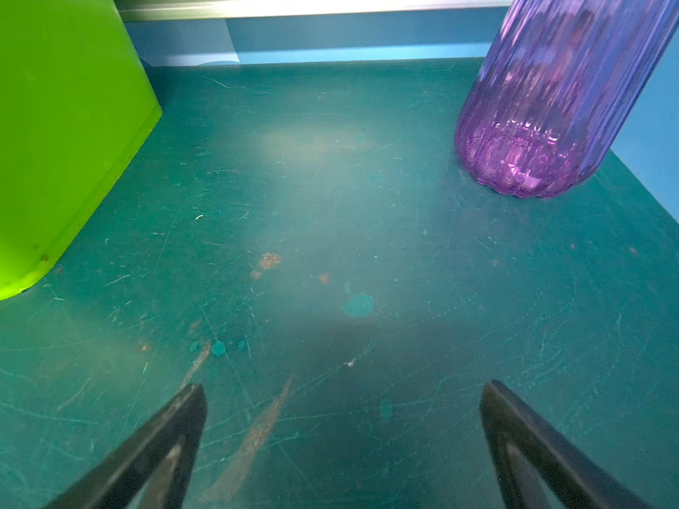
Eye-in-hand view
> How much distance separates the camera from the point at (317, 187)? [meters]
0.235 meters
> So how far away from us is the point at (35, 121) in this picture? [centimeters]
16.8 centimeters
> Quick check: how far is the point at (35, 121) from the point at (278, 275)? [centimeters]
17.3 centimeters
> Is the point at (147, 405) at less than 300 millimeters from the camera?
yes
